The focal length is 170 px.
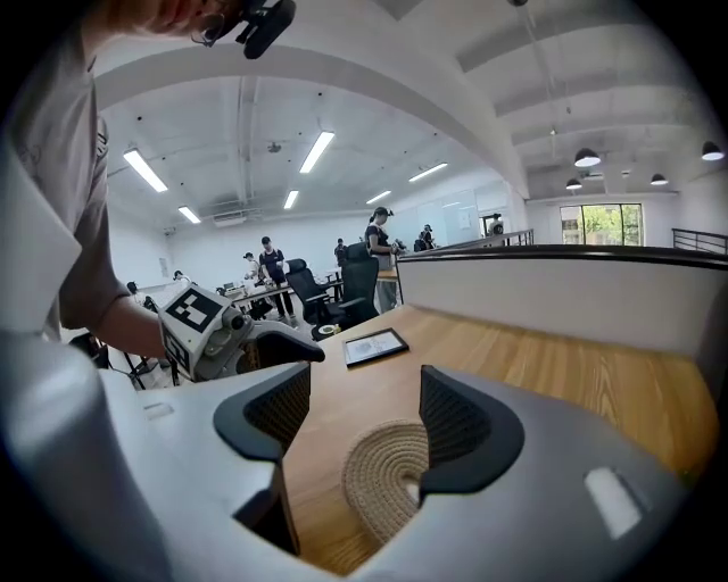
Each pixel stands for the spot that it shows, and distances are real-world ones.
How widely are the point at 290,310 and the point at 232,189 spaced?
11.889 ft

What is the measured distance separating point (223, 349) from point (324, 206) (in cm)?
652.6

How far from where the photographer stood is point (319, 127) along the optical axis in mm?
2511

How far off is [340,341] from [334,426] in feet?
1.209

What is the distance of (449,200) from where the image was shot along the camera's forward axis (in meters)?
4.569

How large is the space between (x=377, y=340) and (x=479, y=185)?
5497mm

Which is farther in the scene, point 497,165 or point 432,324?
point 497,165

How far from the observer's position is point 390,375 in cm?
42.6

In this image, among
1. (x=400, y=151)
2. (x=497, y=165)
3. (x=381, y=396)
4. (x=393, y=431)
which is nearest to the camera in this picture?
(x=393, y=431)

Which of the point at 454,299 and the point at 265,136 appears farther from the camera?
the point at 265,136

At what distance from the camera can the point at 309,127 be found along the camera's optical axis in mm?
2456

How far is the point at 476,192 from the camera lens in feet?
13.586

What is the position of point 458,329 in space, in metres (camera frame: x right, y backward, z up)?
(0.351, -0.569, -0.162)

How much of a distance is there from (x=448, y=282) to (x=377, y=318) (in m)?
0.366

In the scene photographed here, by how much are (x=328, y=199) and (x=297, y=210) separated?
123.2 centimetres

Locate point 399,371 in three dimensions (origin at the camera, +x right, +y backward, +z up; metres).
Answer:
(0.101, -0.436, -0.237)

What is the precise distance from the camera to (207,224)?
13.848 ft

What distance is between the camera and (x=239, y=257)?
15.916 feet

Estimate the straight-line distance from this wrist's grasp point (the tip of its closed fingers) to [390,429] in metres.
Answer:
0.193

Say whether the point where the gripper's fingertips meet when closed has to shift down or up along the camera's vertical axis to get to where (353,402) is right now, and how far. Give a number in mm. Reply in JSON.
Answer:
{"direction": "down", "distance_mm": 224}

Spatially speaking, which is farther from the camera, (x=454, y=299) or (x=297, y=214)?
(x=297, y=214)

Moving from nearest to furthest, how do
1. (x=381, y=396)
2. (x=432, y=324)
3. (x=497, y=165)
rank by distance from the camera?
(x=381, y=396) < (x=432, y=324) < (x=497, y=165)

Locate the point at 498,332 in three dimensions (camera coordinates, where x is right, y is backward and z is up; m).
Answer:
(0.456, -0.478, -0.161)

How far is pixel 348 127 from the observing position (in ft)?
8.726

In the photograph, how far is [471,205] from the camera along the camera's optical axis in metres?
4.171

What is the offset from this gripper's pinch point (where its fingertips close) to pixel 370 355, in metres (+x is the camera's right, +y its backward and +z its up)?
(0.030, -0.413, -0.170)

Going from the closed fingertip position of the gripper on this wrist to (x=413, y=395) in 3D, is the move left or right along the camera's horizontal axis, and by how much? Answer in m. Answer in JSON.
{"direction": "right", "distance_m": 0.123}
